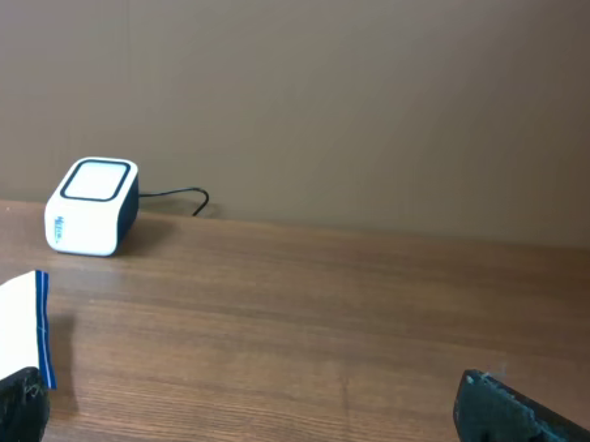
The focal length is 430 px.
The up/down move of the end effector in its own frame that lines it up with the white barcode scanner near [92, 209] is 108 millimetres down.
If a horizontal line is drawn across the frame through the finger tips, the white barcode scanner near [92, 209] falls above it.
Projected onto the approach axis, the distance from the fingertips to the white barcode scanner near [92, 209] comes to 387 millimetres.
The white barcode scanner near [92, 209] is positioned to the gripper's left.
